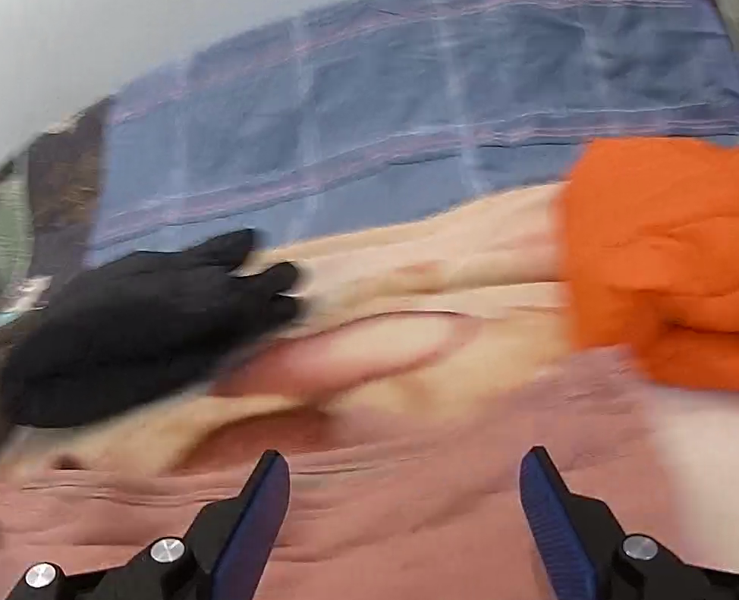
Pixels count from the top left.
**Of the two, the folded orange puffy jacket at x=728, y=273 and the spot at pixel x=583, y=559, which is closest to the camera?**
spot at pixel x=583, y=559

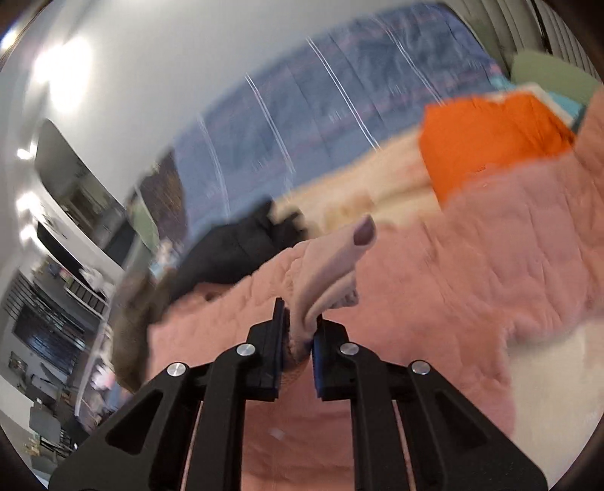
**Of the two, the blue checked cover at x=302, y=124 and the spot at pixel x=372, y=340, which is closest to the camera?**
spot at pixel x=372, y=340

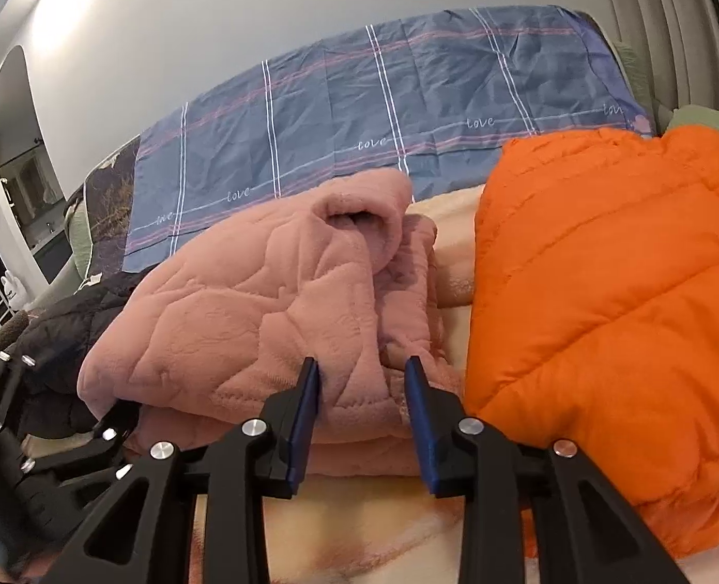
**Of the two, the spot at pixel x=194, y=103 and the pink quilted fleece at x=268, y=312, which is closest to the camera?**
pink quilted fleece at x=268, y=312

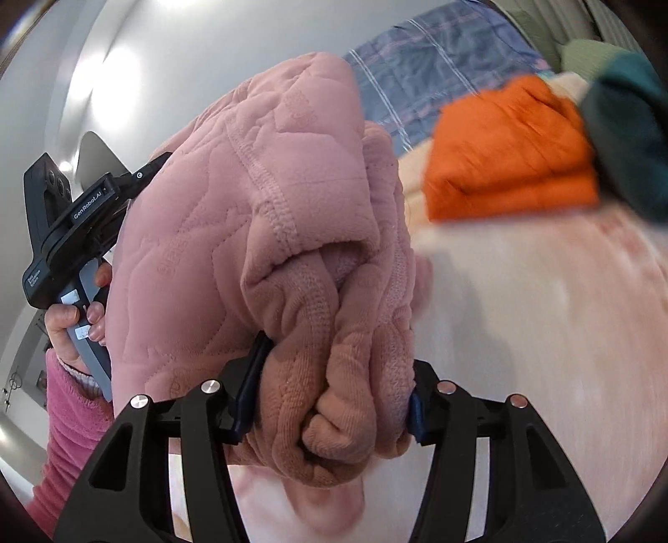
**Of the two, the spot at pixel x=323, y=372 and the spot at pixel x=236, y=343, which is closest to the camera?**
spot at pixel x=323, y=372

